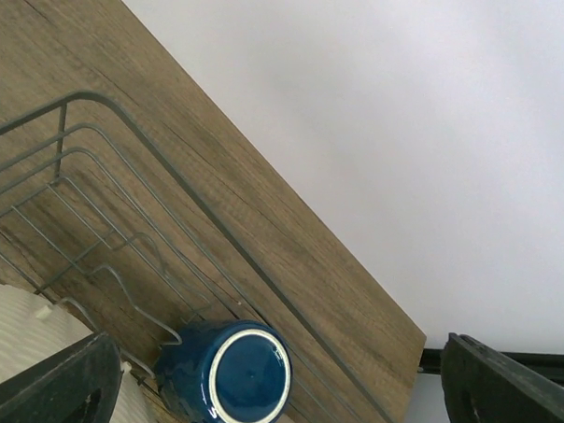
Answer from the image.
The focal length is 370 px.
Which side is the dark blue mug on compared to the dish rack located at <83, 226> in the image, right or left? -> right
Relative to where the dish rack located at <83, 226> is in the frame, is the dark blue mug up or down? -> down
